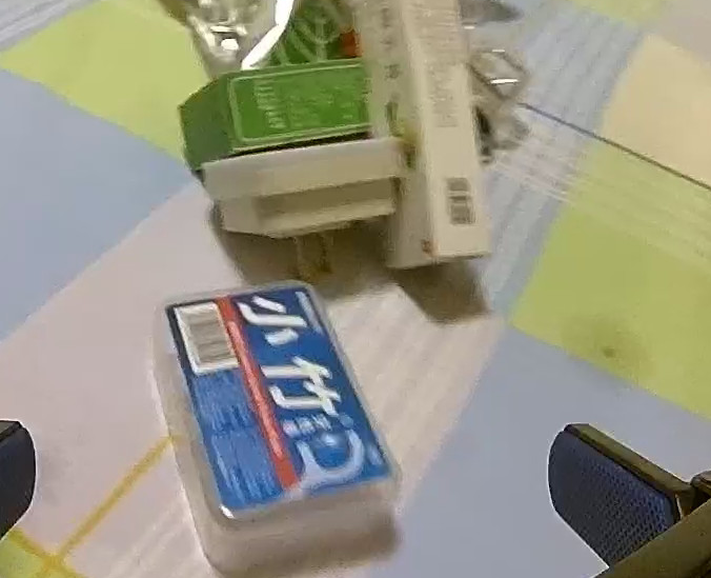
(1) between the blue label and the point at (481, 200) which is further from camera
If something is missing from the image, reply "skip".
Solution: The point at (481, 200).
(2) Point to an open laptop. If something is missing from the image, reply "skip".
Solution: skip
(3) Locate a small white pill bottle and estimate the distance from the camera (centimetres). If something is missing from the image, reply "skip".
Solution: skip
